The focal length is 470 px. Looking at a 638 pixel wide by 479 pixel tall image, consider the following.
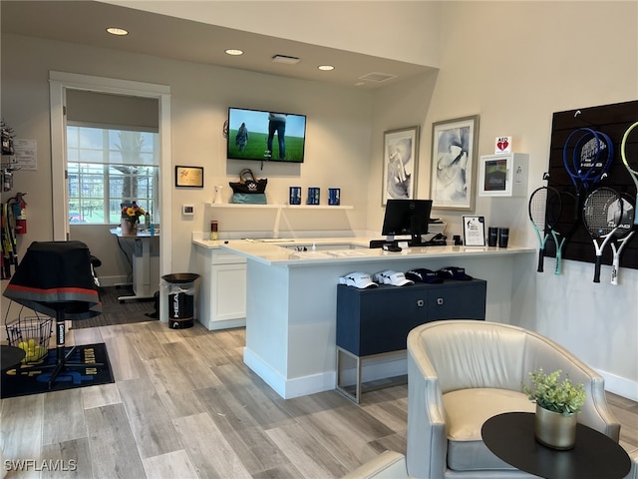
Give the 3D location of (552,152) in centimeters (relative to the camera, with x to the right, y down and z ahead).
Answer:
(196, -73, 398)

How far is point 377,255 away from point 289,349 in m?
0.93

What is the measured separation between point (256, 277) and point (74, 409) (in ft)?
4.92

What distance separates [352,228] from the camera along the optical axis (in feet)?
20.6

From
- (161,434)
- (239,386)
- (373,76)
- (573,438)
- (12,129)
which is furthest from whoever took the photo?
(373,76)

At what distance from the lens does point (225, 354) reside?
418 centimetres

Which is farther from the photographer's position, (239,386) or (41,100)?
(41,100)

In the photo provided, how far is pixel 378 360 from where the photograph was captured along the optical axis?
3715mm

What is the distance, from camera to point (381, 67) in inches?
198

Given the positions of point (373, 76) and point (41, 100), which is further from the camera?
point (373, 76)

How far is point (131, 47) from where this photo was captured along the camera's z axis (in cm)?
457

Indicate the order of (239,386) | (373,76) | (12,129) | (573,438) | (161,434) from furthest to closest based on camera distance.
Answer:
(373,76) > (12,129) > (239,386) > (161,434) > (573,438)

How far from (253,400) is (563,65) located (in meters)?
3.60

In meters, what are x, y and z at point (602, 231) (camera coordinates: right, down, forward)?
(2.10, -0.06, 3.51)

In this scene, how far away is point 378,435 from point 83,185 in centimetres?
576

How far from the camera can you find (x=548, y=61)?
4027 millimetres

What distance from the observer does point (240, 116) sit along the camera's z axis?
5.26 m

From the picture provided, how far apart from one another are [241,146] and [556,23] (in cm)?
324

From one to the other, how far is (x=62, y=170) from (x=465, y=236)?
3848 mm

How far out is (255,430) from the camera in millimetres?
2852

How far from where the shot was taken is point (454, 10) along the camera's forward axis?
489 cm

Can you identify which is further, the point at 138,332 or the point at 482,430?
the point at 138,332

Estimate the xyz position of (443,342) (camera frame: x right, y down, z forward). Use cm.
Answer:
(64, 53, 244)
